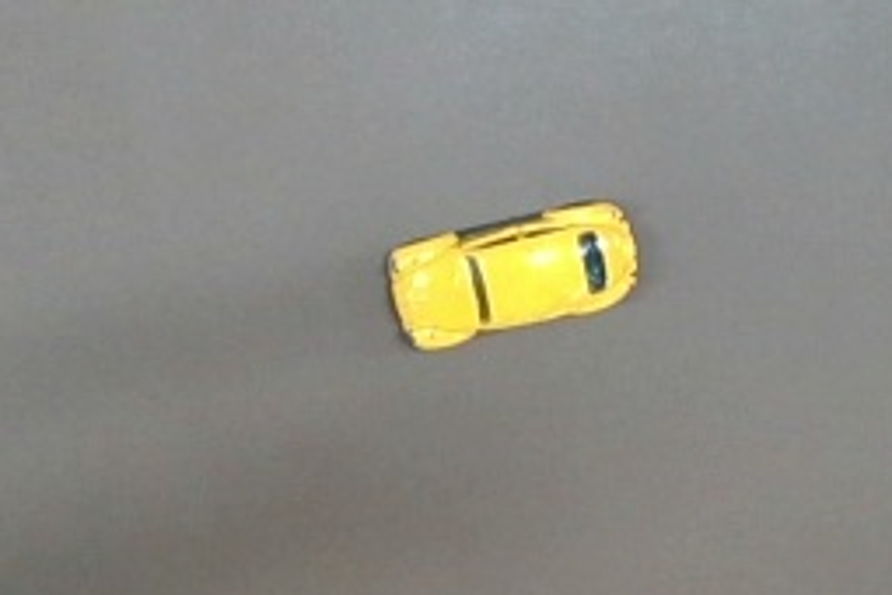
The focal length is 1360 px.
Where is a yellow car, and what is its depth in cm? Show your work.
Pixel: (547, 264)
Endpoints: (397, 302), (636, 245)
Apparent size = √((636 - 397)² + (302 - 245)²) = 246 px
Physical size ≈ 10.5 cm
Depth = focal length · physical size / apparent size = 1360 · 10.5 / 246 = 58.0 cm
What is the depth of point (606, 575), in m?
0.624
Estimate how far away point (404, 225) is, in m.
0.603
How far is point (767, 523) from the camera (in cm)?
61.7
